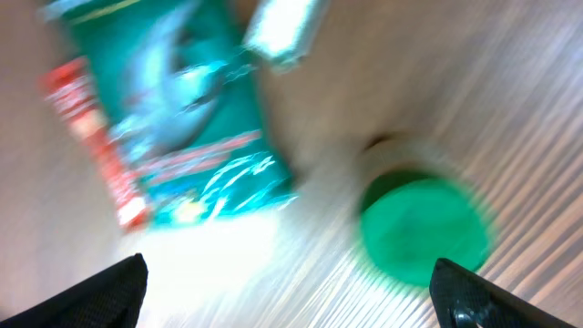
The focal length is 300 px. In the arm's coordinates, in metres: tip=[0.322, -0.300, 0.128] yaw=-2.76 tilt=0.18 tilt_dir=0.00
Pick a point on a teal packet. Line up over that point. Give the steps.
Teal packet: pixel (167, 76)
Going straight down, the gripper lands at: (321, 144)
Error right in the picture ≈ -0.111 m
Error up in the picture ≈ 0.050 m
Picture right, in the arm's axes = (cos(yaw), sin(yaw)) = (cos(-2.76), sin(-2.76)) = (-0.928, -0.372)
Picture up, in the arm's axes = (-sin(yaw), cos(yaw)) = (0.372, -0.928)
Move = error right × picture right + error up × picture up = -0.111 × (-0.928, -0.372) + 0.050 × (0.372, -0.928) = (0.122, -0.005) m
New position = tip + move = (0.322, -0.300) + (0.122, -0.005) = (0.444, -0.305) m
Length of the move = √(0.122² + (-0.005)²) = 0.122 m
Lined up to begin with (within 0.02 m)? 0.122 ≥ 0.02, so no
